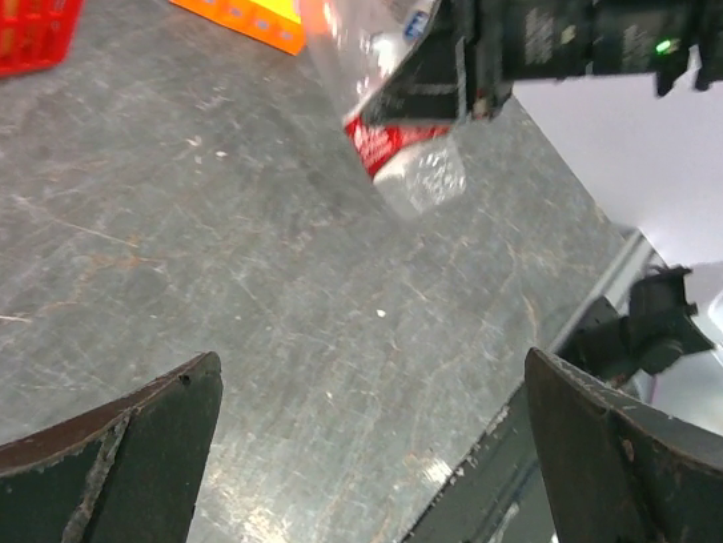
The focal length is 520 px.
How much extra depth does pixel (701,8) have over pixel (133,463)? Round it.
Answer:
19 centimeters
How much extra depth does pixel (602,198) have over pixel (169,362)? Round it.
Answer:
44 centimeters
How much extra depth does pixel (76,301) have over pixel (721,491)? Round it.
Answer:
30 centimeters
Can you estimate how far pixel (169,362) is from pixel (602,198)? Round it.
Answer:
70 centimeters
